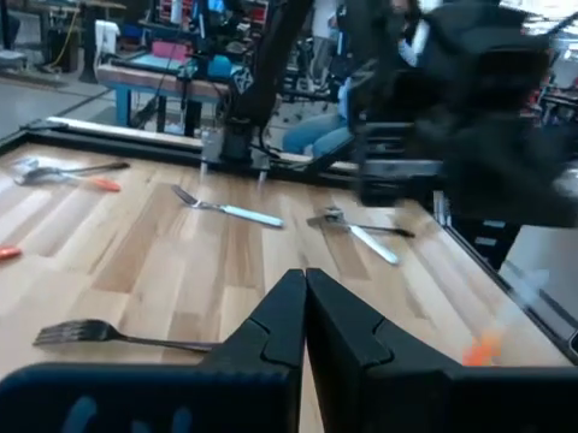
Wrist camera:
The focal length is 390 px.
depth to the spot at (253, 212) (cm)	58.8
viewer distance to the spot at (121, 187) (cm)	57.7
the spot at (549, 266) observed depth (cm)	274.8
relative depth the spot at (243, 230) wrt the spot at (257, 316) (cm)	45.7
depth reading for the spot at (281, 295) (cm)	8.6
